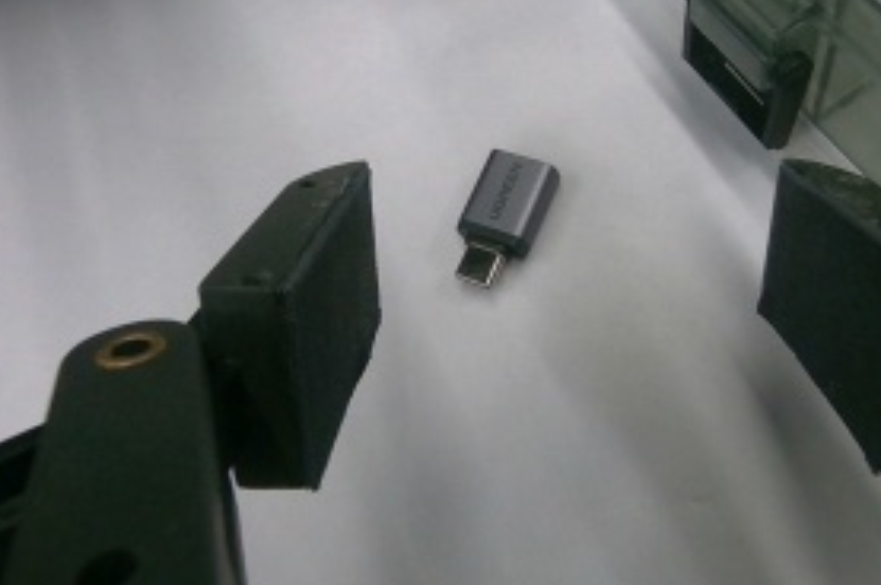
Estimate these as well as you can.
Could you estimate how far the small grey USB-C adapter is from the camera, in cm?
13.3 centimetres.
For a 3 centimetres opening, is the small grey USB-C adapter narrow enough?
Yes.
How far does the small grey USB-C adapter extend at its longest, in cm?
2.6 centimetres.
